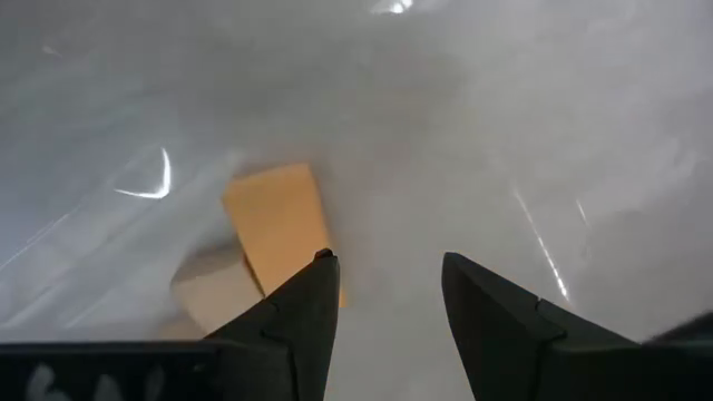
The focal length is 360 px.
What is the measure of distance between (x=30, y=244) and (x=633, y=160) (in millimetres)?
248

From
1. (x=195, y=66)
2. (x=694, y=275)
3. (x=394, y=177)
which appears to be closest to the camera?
(x=195, y=66)

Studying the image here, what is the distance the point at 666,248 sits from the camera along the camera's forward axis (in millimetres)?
180

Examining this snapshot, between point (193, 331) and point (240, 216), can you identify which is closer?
point (240, 216)

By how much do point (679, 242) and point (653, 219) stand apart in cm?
2.5

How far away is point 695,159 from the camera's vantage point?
155 mm

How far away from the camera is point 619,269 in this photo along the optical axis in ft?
0.601

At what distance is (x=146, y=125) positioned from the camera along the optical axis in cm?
12.3

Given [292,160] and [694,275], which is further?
[694,275]

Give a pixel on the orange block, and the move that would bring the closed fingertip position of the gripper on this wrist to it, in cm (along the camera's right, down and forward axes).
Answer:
(273, 227), offset (-4.3, -1.0, 2.7)

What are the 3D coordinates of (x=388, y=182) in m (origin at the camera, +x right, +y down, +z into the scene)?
(0.011, -0.009, 0.144)

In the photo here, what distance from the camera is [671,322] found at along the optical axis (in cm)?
21.1

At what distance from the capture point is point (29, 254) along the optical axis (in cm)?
14.2

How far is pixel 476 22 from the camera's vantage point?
11.8cm

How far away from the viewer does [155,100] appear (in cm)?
11.9

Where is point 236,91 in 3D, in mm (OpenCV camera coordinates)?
(-41, -38, 121)

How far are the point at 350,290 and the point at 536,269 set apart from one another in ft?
0.302

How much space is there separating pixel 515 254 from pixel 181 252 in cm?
15.0
